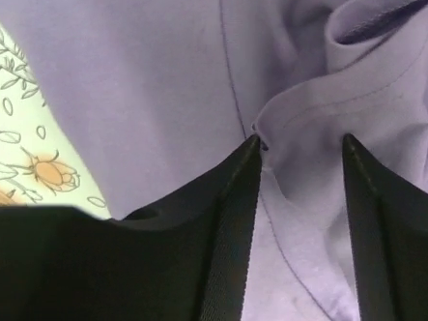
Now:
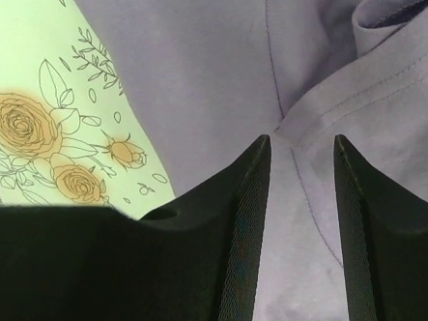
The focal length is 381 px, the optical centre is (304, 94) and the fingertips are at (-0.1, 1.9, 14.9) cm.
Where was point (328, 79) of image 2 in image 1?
[296, 87]
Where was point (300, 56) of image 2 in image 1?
[262, 62]
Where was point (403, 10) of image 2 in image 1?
[382, 16]
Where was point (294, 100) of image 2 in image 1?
[255, 110]
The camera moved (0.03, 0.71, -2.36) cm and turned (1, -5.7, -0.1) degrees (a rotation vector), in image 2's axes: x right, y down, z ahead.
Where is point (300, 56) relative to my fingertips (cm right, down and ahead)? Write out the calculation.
Match in image 1: (262, 62)
Lens distortion: small
Corrected for the turn = (262, 62) rotated by (-1, 5.7, 0.1) degrees = (300, 69)
Shift in y = 69 − 56 = 13 px
Pixels from centre = 69 − 94 = -25 px
Depth = (focal length × move down − pixels from centre × move ahead) ÷ shift = (381 × 0.71 − (-25) × (-2.36)) ÷ 13 = (270.51 − 59) ÷ 13 = 211.51 ÷ 13 = 16.3 cm
Right of the camera = (x − centre x) × depth ÷ focal length = (300 − 304) × 16.3 ÷ 381 = -0.2 cm
Down from the camera = (y − centre y) × depth ÷ focal length = (56 − 94) × 16.3 ÷ 381 = -1.6 cm
Offset = (right, down, depth) − fingertips = (-0.2, -1.6, 16.3) − (-0.1, 1.9, 14.9) = (-0.1, -3.5, 1.4) cm
Is that point where the fingertips would close? no
